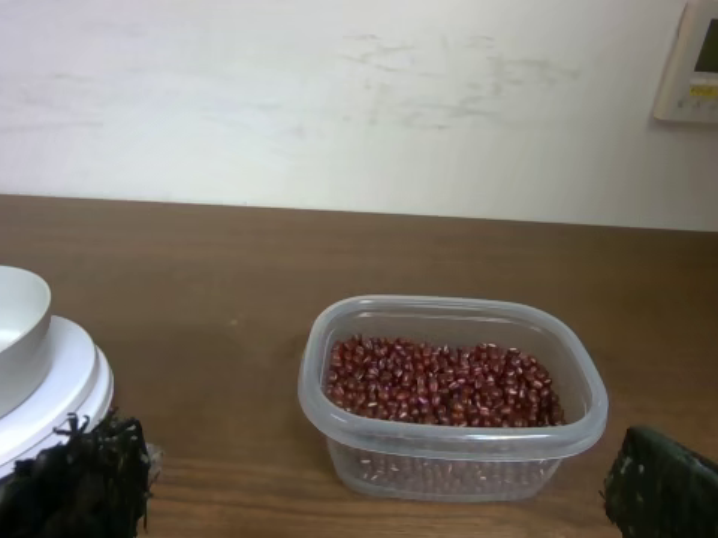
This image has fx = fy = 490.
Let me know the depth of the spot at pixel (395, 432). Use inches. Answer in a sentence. From the viewpoint of this photo, the spot at pixel (395, 432) is 8.8 inches away.
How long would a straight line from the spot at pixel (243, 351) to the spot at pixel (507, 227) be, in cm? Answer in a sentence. The straight-line distance between the spot at pixel (243, 351) and the spot at pixel (507, 227) is 37.6 centimeters.
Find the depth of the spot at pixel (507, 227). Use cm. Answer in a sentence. The range from the camera to the spot at pixel (507, 227) is 60.6 centimeters.
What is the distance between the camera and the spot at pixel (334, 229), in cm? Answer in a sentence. In camera coordinates, the spot at pixel (334, 229) has a depth of 58.3 centimeters.
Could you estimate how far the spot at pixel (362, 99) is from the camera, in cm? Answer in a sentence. The distance from the camera to the spot at pixel (362, 99) is 56.1 centimeters.
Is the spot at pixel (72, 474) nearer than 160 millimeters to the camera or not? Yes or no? yes
